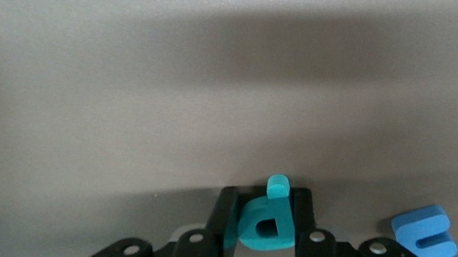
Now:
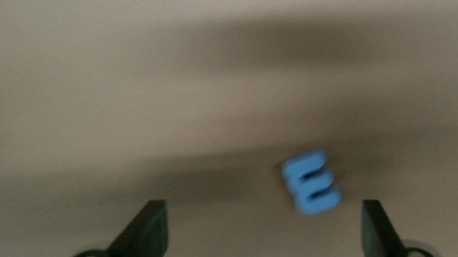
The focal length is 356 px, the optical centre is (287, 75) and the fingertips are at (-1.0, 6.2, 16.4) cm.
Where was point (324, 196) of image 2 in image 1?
out of view
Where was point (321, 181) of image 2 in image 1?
[446, 247]
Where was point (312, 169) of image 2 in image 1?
[436, 232]
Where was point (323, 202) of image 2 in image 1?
out of view
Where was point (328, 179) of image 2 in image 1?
[454, 245]
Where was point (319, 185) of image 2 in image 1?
[444, 252]
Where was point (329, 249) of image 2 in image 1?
out of view
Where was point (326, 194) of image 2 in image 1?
out of view
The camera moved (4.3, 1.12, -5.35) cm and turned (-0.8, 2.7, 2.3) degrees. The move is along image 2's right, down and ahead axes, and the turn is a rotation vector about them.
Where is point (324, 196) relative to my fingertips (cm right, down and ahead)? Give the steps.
Match in image 1: out of view, so can't triangulate
Estimated depth ≈ 21.3 cm
Right of the camera = (x − centre x) × depth / focal length = (324 − 287) × 21.3 / 356 = 2.2 cm
Down from the camera = (y − centre y) × depth / focal length = (196 − 75) × 21.3 / 356 = 7.2 cm
Offset = (right, down, depth) − fingertips = (2.2, 7.2, 21.3) − (-1.0, 6.2, 16.4) = (3.2, 1.0, 4.9) cm
Would the fingertips close on that exact spot? no
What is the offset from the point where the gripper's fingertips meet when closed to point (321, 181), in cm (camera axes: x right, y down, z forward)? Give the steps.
Match in image 1: (446, 247)
Lens distortion: small
With the camera's turn undone = (446, 247) rotated by (0.8, -2.7, -2.3) degrees = (432, 232)
Disparity in x = 432 − 321 = 111 px
Pixels from centre = 432 − 287 = 145 px
Depth = (focal length × move right − pixels from centre × move ahead) / disparity = (356 × 4.3 − 145 × (-5.35)) / 111 = (1530.8 − (-775.75)) / 111 = 2306.55 / 111 = 20.8 cm
Right of the camera = (x − centre x) × depth / focal length = (321 − 287) × 20.8 / 356 = 2.0 cm
Down from the camera = (y − centre y) × depth / focal length = (181 − 75) × 20.8 / 356 = 6.2 cm
Offset = (right, down, depth) − fingertips = (2.0, 6.2, 20.8) − (-1.0, 6.2, 16.4) = (3.0, 0.0, 4.4) cm
Would the fingertips close on that exact spot? no
